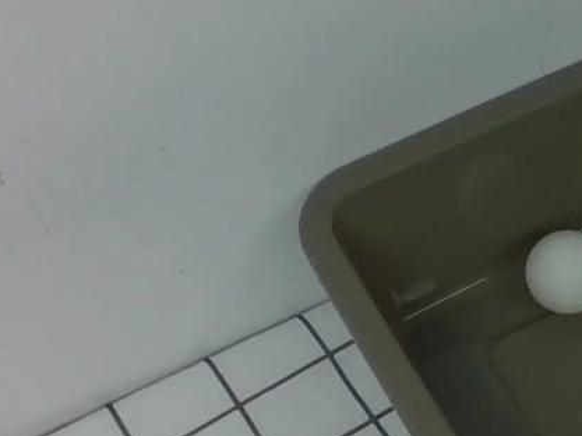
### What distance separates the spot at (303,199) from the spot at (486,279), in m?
0.114 meters.

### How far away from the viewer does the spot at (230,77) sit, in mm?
476 millimeters.

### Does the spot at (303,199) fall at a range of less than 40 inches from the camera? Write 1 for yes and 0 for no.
1

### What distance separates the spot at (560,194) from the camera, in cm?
60.0 centimeters.

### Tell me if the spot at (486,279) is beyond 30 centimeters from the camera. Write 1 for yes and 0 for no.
1

